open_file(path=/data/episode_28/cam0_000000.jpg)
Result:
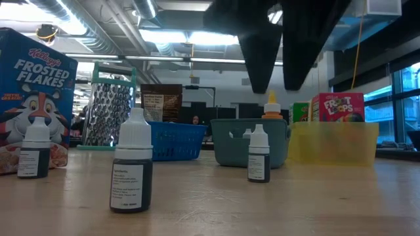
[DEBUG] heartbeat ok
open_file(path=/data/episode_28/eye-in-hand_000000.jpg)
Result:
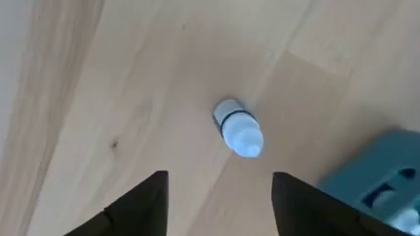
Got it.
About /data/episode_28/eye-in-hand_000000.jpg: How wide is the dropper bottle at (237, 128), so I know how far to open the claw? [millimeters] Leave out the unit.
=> 18
